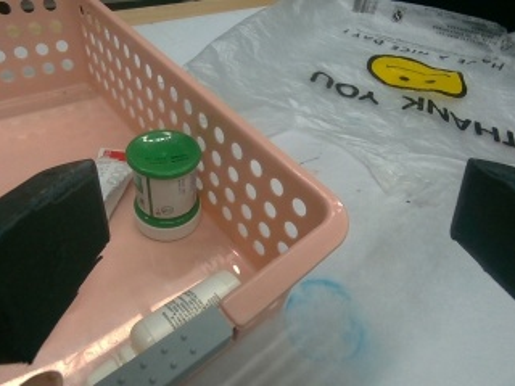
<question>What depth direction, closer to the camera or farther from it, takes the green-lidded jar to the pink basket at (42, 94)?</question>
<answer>Farther</answer>
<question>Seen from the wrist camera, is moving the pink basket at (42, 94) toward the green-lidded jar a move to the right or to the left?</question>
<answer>Right</answer>
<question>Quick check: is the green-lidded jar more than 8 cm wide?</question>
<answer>No</answer>
